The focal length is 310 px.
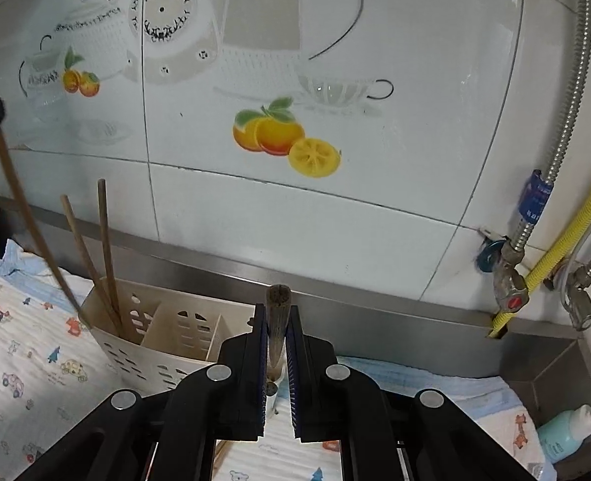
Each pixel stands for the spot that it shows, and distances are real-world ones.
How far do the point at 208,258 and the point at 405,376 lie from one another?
30.6 centimetres

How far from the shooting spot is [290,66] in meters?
0.221

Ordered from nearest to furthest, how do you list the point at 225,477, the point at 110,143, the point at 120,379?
1. the point at 225,477
2. the point at 110,143
3. the point at 120,379

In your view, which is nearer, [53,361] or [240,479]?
[240,479]

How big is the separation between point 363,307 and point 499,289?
15.0cm

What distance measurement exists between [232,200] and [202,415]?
264 mm

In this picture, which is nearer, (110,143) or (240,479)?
(240,479)

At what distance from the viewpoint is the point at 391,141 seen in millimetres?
244

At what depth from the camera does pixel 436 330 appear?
33.3 cm

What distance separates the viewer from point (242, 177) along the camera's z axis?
0.961ft

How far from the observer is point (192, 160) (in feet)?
0.947

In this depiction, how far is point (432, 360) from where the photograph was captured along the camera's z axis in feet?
1.207

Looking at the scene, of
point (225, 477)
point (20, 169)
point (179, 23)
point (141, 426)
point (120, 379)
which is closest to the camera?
point (141, 426)

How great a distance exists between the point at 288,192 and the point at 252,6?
0.579ft

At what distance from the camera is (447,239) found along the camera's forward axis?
0.289 metres

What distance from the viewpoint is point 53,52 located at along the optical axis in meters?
0.221

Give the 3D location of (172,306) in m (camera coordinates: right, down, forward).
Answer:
(-0.120, 0.066, 0.279)

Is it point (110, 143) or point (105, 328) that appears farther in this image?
point (110, 143)

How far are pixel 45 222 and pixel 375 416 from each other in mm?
510

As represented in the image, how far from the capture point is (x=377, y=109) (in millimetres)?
230

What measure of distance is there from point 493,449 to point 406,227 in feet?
0.851

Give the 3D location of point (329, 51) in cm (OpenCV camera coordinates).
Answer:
(2.9, -14.9, 20.8)

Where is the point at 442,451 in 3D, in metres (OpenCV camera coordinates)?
(0.033, 0.046, 0.050)
